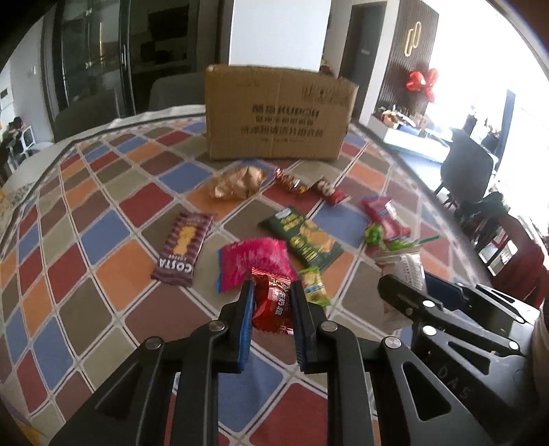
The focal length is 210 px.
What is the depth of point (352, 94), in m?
0.260
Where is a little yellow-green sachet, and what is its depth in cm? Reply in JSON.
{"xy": [314, 286], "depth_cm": 18.3}
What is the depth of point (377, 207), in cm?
26.5
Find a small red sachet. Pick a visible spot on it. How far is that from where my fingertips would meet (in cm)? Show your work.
Where the fingertips would meet: pixel (271, 288), depth ≈ 13.1 cm
Small red sachet: pixel (273, 304), depth ≈ 10.8 cm
Ahead = object depth − fingertip depth = 10.8 − 13.1 = -2.3 cm
Right of the fingertips ≈ 0.1 cm
Down from the fingertips ≈ 0.3 cm
Total distance = √(ahead² + right² + down²) = √((-2.3)² + 0.1² + 0.3²) = 2.3 cm
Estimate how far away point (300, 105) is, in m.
0.269
